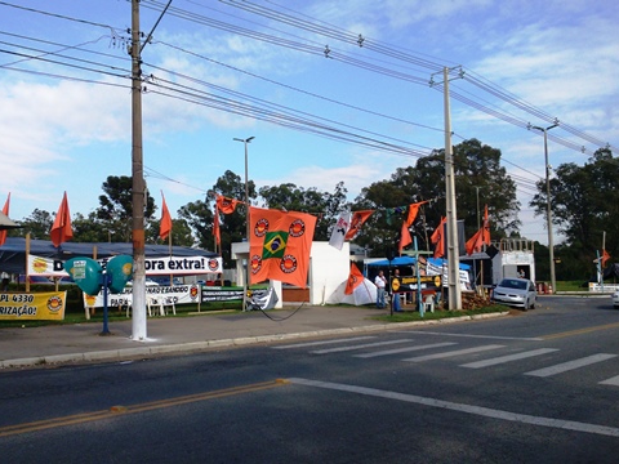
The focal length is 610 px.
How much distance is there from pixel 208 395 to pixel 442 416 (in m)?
3.27

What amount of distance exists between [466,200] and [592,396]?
6435 cm

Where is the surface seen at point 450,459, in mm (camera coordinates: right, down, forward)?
(1357, 2194, 5982)

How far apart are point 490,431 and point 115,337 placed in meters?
11.9

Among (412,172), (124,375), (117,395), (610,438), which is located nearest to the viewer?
(610,438)

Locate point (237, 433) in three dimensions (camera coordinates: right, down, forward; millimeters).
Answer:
(-788, 2216, 6685)

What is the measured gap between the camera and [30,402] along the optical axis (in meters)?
8.26

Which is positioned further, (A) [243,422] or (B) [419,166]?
(B) [419,166]

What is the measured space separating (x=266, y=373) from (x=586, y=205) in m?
80.2

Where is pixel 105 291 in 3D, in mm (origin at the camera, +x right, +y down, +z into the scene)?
(-5798, 1702, 17066)

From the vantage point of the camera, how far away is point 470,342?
52.9ft

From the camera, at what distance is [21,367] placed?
39.7 feet

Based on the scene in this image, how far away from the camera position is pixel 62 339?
15.7m

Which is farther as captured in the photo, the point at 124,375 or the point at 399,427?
the point at 124,375

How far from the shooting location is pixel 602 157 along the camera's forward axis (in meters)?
78.6

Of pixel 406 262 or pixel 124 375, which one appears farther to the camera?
pixel 406 262

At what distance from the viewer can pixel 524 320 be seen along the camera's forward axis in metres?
24.1

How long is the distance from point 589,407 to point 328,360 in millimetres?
5370

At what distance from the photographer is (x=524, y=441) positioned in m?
6.69

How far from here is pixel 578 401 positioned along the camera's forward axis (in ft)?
28.6

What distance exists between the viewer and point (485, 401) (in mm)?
8624

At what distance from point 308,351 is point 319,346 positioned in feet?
3.95

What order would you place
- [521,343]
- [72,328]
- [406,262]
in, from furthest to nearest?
[406,262]
[72,328]
[521,343]
